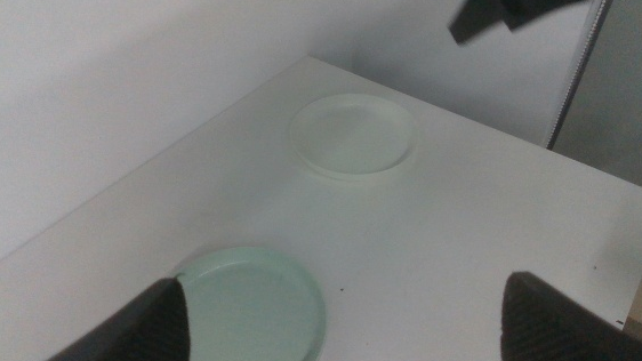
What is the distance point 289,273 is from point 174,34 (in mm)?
352

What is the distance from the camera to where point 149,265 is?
637 mm

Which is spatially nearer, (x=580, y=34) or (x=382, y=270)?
(x=382, y=270)

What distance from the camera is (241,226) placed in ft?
2.224

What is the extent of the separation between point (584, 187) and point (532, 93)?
22.9 cm

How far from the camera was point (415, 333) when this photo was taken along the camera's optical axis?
545 millimetres

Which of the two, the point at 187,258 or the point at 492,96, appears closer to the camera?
the point at 187,258

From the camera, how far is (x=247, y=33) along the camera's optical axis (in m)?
0.807

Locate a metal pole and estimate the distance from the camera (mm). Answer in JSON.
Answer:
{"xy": [585, 55], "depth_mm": 793}

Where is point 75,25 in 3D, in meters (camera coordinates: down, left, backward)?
(-0.171, 0.270, -0.578)

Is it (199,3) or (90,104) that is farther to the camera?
(199,3)

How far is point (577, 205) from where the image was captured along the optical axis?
667 mm

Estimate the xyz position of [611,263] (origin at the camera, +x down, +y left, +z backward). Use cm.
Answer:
(9.6, -33.7, -60.0)

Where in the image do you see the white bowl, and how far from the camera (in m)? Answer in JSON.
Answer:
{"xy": [351, 136], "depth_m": 0.781}

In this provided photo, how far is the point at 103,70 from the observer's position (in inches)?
24.73

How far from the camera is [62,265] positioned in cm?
63.8

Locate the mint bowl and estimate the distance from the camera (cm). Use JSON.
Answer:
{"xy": [248, 330], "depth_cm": 56.8}

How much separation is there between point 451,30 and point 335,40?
61.0 cm

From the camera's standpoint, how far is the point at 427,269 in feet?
1.977

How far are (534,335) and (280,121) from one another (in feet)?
2.444
